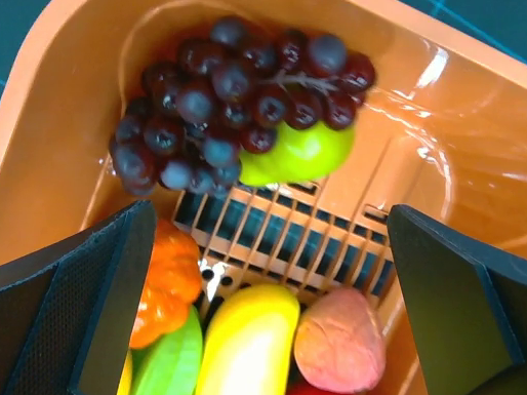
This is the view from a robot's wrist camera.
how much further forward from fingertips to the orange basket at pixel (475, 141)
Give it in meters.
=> 0.097 m
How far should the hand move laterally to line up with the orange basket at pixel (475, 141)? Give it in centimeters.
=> right 13.2 cm
